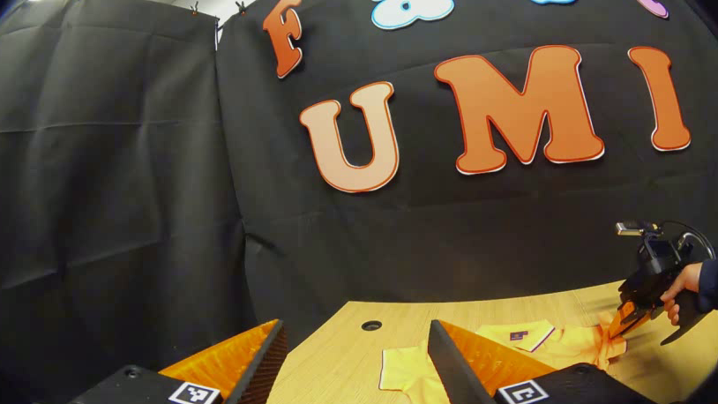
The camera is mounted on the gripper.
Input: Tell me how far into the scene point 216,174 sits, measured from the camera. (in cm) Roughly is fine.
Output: 89 centimetres
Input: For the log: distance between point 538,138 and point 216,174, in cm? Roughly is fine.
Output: 97 centimetres
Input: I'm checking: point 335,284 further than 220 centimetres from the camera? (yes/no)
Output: No
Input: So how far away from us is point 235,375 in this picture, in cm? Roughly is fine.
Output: 8 centimetres
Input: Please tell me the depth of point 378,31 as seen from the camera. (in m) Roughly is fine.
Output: 0.61 metres
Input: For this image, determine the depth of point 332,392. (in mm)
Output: 425 millimetres
